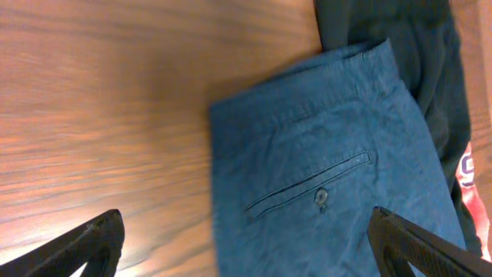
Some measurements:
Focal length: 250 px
Keeping the gripper fixed, which way in the image must the pink-red garment seen at 465,171 be moved to line up with it: left or right?
1) left
2) right
1
Looking at this image, is the gripper to the left of the navy fabric seen at 324,130?
1) No
2) Yes
2
